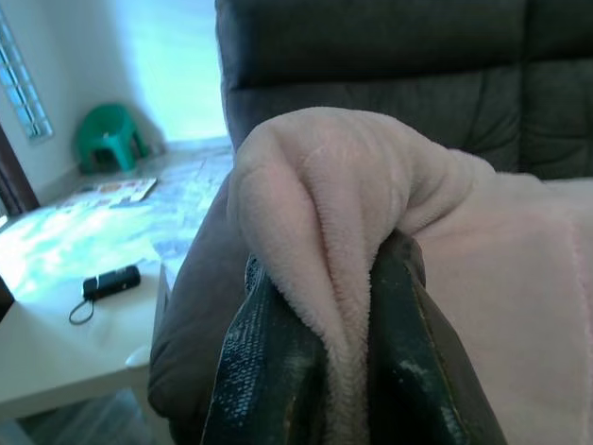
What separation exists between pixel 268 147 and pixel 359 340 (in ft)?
0.12

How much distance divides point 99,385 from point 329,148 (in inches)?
32.49

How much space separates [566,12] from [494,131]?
28.6 centimetres

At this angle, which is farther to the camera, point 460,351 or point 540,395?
point 540,395

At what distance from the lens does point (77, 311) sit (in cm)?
86.1

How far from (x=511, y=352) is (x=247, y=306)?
2.59 inches

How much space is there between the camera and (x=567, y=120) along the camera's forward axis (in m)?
0.87

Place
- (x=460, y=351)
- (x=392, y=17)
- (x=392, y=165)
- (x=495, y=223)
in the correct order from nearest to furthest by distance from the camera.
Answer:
(x=460, y=351) < (x=392, y=165) < (x=495, y=223) < (x=392, y=17)

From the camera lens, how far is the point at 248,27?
2.694ft

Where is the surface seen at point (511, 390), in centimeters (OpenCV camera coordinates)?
(4.7, 3.7, 8.2)

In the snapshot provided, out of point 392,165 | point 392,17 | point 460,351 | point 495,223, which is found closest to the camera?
point 460,351

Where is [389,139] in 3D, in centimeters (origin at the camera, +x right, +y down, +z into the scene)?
(2.1, -1.9, 8.5)

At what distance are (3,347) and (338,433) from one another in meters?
1.00

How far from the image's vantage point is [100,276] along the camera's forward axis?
3.037ft

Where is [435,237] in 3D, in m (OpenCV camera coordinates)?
(0.040, 0.004, 0.109)

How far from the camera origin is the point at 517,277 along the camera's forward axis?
10.2cm

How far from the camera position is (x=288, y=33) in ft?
2.69

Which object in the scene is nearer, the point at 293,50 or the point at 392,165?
the point at 392,165

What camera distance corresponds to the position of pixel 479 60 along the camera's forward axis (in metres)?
0.86

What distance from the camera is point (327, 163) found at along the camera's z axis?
6.8 centimetres

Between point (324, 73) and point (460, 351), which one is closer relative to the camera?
point (460, 351)

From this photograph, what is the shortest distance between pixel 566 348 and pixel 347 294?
2.49 inches

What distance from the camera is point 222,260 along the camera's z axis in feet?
1.78
